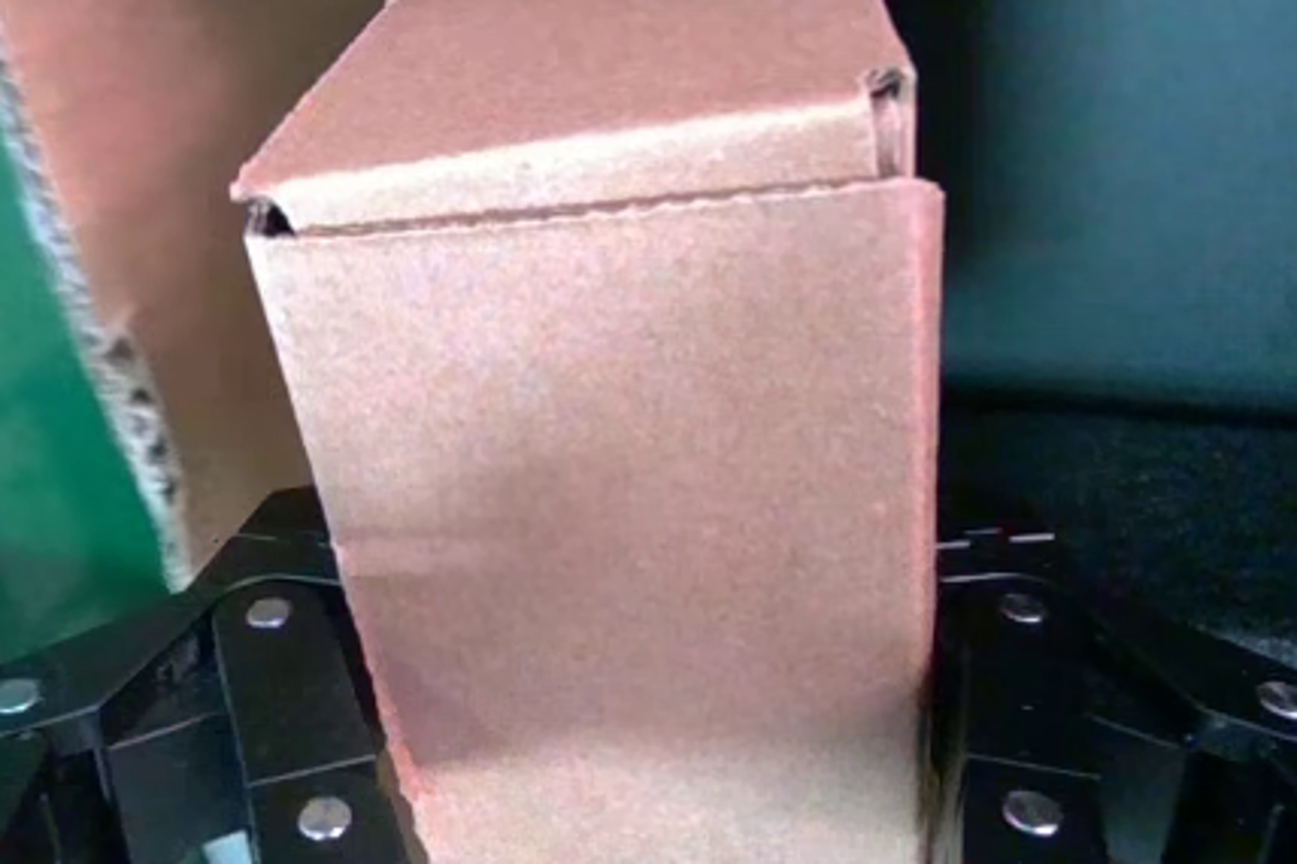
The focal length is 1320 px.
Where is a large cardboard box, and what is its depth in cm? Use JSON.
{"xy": [592, 244], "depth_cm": 10.5}
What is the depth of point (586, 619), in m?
0.124
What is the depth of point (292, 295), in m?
0.111
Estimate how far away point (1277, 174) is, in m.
0.334
